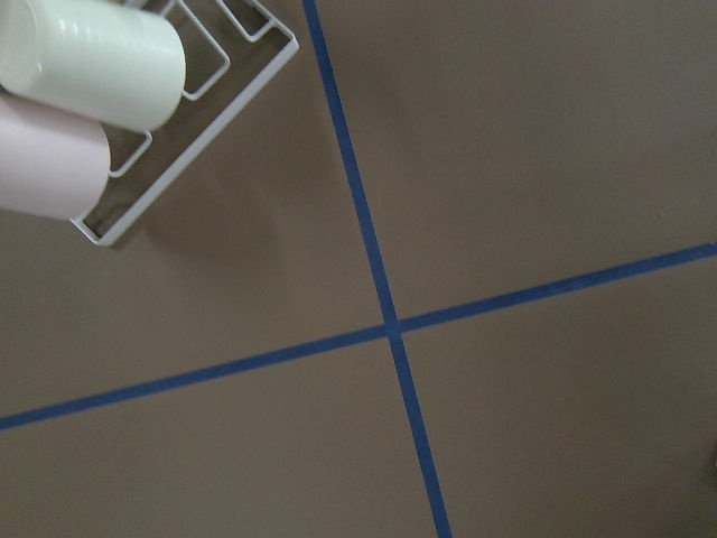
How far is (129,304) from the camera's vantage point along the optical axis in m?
0.437

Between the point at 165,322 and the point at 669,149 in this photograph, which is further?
the point at 165,322

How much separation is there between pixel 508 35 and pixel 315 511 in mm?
401

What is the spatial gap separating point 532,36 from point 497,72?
3.9cm

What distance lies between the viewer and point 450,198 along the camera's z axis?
406mm

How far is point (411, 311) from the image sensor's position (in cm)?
40.2

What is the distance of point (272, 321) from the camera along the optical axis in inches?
16.44

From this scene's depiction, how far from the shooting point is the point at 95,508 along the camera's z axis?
42.3cm

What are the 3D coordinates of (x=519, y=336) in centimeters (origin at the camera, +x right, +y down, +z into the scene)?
(11.9, 4.8, 38.8)

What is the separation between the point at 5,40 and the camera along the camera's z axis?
0.912 feet

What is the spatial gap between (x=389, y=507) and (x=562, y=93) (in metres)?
0.342

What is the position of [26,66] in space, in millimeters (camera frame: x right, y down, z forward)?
(-178, -110, 277)

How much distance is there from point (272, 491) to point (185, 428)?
86 millimetres

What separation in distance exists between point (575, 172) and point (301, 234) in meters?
0.216

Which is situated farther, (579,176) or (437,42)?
(437,42)

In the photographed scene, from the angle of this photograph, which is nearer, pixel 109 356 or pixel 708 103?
pixel 708 103

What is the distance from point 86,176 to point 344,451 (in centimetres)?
26.2

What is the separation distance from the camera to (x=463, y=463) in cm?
38.5

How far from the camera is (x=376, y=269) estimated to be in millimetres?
409

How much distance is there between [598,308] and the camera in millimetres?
382

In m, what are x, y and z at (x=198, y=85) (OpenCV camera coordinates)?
(-0.137, -0.159, 0.445)
